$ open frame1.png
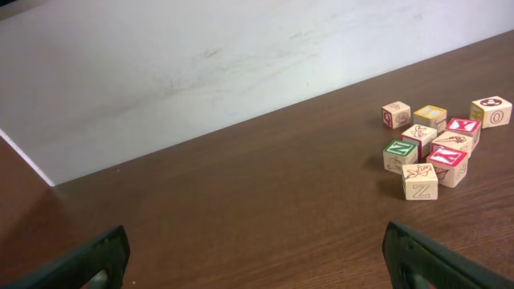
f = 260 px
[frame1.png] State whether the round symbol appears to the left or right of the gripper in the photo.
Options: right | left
right
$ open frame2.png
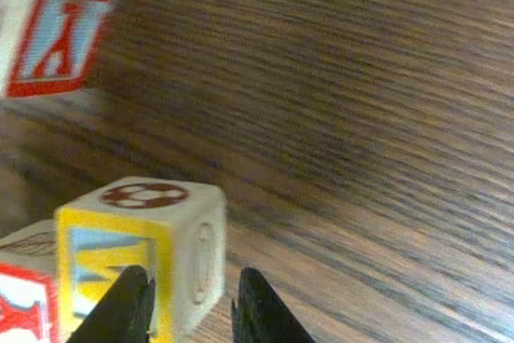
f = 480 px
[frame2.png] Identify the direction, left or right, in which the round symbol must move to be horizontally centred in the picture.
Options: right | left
right
